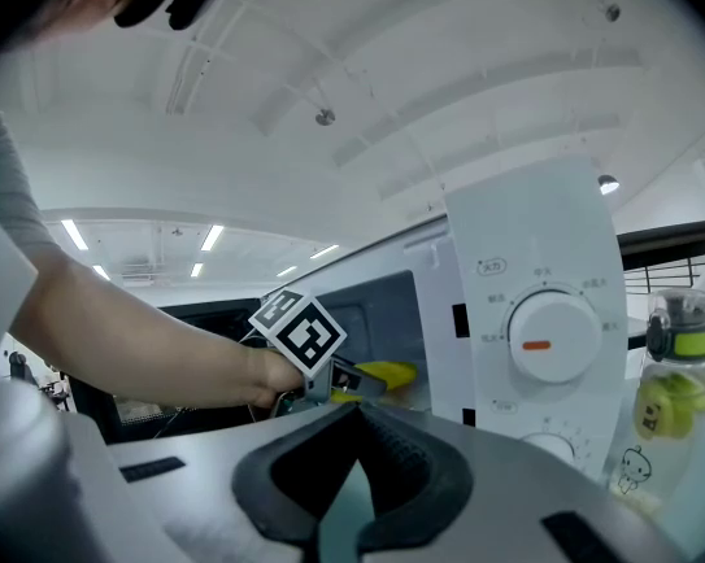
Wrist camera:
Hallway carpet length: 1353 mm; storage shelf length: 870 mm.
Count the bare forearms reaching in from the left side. one
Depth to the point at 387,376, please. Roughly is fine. about 28 centimetres
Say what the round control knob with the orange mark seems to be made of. plastic
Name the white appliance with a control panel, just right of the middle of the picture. a microwave oven
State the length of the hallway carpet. 1353 mm
